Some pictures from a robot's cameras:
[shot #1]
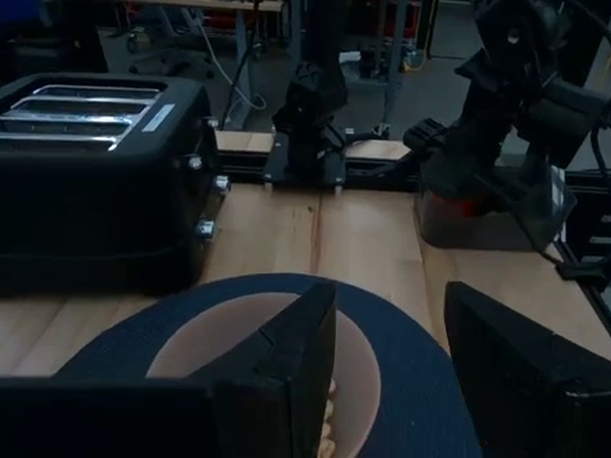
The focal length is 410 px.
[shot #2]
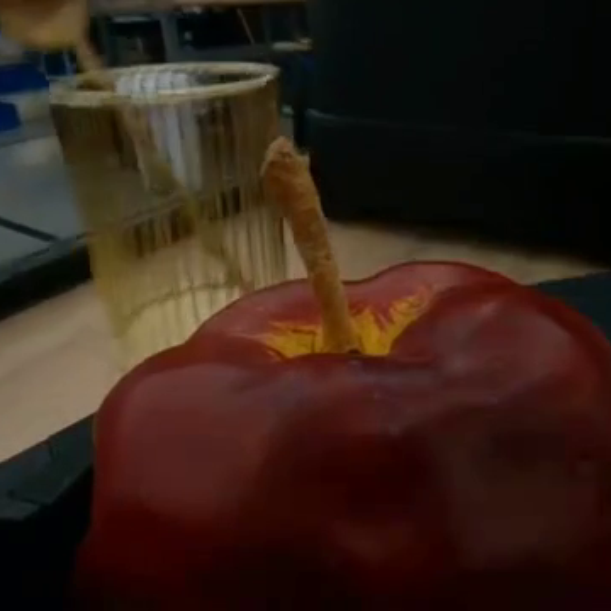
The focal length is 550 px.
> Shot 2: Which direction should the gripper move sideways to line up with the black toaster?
Right.
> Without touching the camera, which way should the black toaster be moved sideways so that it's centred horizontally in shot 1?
Right.
